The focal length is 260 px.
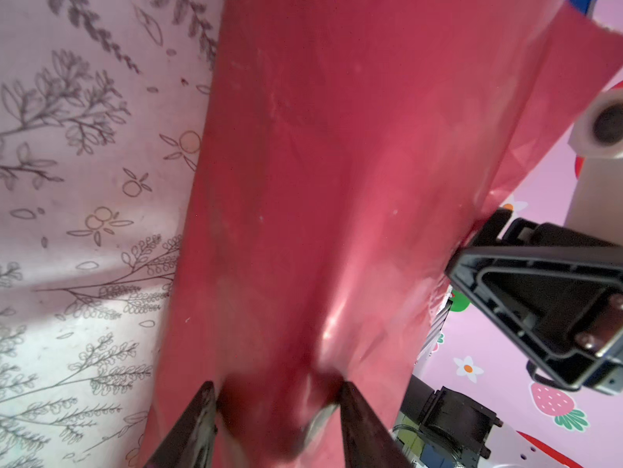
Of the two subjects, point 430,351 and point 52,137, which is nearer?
point 52,137

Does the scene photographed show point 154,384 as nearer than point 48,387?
No

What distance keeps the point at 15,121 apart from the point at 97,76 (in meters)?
0.03

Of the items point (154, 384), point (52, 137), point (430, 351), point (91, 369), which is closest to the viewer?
point (52, 137)

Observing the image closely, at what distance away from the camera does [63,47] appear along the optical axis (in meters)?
0.07

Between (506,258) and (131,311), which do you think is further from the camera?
(506,258)

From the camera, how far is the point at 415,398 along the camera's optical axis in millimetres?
450

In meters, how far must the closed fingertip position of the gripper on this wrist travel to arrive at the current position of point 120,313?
0.07

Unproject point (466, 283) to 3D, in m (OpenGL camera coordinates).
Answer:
(0.079, -0.024, -0.146)

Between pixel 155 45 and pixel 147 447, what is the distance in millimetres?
174

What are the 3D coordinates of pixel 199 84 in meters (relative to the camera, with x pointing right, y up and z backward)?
(-0.043, 0.053, -0.096)

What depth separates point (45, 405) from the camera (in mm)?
87

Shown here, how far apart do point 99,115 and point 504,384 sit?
0.87m

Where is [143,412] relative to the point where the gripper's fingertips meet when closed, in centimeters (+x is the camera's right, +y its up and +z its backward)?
(-7.5, -3.2, -3.1)

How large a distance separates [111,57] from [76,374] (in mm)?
111

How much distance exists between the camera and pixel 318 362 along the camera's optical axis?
83 mm

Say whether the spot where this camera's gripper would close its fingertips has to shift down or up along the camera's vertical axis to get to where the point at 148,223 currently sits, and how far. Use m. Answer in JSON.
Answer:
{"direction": "up", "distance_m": 0.059}

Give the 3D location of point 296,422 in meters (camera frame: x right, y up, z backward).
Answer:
(-0.005, -0.056, -0.081)

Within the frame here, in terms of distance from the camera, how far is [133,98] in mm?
82

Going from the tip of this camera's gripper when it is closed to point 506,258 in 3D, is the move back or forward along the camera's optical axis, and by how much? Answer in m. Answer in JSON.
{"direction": "forward", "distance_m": 0.045}

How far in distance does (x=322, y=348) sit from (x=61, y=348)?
9.8 cm

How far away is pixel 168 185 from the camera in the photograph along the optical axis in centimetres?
9.9

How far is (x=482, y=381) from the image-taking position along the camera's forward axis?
69.6 centimetres

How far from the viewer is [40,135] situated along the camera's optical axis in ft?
0.22

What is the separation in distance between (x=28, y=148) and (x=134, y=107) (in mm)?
32

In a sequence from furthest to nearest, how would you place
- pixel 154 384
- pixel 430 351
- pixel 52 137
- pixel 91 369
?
pixel 430 351 → pixel 154 384 → pixel 91 369 → pixel 52 137

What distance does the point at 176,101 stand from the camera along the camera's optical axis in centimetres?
9.2
